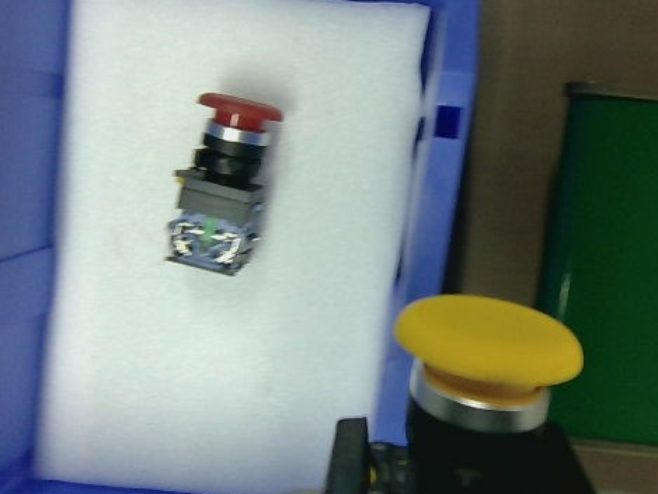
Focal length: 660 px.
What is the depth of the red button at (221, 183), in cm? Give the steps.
Actual size: about 8.1 cm
Edge pixels: (206, 268), (237, 97)
Size in pixels = sqrt((237 - 206)^2 + (268 - 97)^2) = 174 px
Depth = focal length * actual size / size in pixels = 660 * 8.1 / 174 = 30.7 cm
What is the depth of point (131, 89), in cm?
31.5
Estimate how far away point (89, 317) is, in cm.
33.0
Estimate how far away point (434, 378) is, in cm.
14.1
